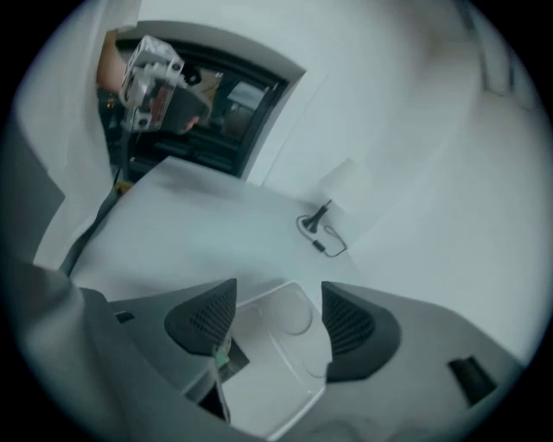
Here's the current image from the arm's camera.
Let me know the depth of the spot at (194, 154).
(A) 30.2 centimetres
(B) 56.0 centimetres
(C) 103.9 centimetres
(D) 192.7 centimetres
C

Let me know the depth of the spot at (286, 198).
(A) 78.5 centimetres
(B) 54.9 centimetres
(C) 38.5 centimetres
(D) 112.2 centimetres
A

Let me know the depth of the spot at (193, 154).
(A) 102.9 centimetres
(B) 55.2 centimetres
A

